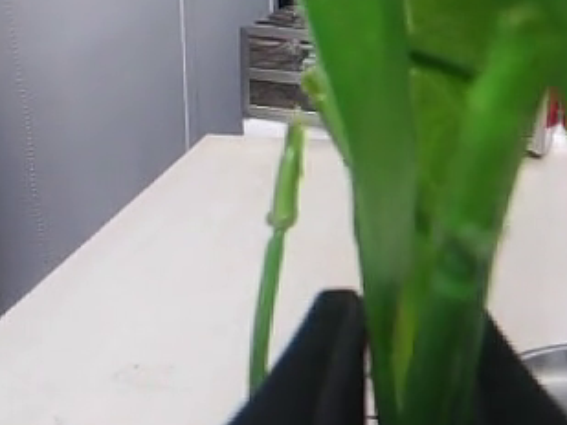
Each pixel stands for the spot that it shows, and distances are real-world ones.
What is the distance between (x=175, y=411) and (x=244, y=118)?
15.80 inches

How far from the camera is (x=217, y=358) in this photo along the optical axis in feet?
1.525

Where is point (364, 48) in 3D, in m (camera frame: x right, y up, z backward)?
(0.008, 0.016, -0.088)

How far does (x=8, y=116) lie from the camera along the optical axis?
112.2 cm

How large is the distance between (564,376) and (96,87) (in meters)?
1.017

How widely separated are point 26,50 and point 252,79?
0.473m

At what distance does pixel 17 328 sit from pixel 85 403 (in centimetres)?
8.4

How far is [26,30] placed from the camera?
3.745ft

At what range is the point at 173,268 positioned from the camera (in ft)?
1.826

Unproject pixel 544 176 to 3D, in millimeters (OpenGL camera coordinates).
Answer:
(200, 26, -679)

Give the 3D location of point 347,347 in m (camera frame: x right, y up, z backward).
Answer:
(0.007, -0.015, -0.102)

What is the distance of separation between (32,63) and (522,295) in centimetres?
81.8

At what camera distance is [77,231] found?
51.65 inches

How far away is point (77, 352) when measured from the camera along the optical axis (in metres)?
0.476

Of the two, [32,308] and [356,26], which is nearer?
[356,26]

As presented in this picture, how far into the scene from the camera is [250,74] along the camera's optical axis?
777 millimetres

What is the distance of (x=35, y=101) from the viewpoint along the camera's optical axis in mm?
1176

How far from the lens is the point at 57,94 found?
1221 millimetres

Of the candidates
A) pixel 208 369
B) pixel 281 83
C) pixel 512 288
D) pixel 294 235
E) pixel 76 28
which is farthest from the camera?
pixel 76 28

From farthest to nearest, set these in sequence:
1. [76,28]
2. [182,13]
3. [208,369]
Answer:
[182,13], [76,28], [208,369]

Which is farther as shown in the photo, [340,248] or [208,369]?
[340,248]
